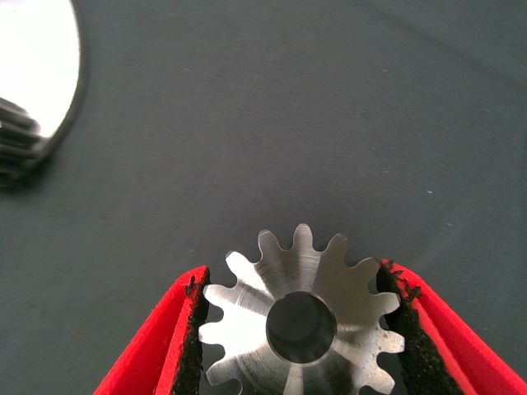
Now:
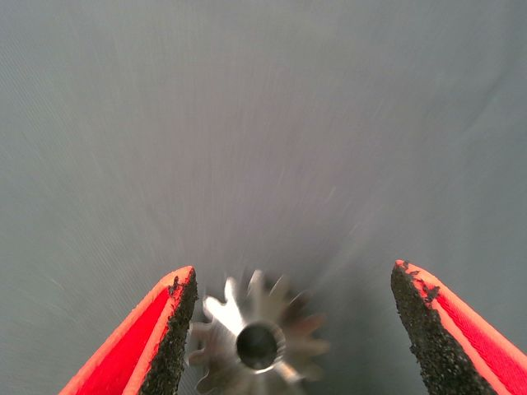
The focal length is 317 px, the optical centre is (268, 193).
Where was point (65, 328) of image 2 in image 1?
hidden
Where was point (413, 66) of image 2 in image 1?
out of view
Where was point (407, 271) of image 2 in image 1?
on the gripper
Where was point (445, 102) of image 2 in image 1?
out of view
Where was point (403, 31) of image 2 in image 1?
out of view
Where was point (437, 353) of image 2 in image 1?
on the gripper
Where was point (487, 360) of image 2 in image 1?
on the gripper
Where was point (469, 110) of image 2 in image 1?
out of view
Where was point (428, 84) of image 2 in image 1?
out of view
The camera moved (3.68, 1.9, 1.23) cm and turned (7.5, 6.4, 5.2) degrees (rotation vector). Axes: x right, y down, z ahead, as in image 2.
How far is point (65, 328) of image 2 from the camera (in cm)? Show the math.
Same point in image 1: hidden, so can't triangulate
Depth ≈ 13.4 cm
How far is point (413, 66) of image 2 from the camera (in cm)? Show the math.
Same point in image 1: out of view, so can't triangulate
Depth ≈ 18.0 cm
